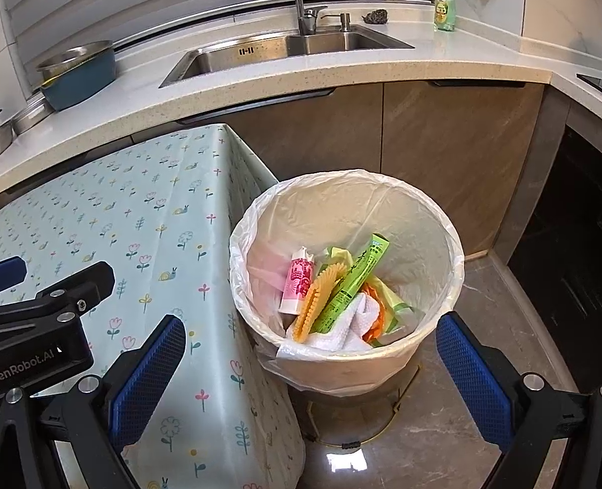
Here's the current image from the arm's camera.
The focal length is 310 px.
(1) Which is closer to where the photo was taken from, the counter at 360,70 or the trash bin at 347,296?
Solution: trash bin
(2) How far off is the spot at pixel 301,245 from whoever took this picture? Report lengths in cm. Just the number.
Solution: 45.1
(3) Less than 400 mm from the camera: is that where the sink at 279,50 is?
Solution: No.
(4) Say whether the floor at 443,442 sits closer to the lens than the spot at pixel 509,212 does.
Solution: Yes.
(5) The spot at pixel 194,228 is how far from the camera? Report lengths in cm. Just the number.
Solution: 32.5
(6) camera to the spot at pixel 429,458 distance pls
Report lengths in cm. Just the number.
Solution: 67.8
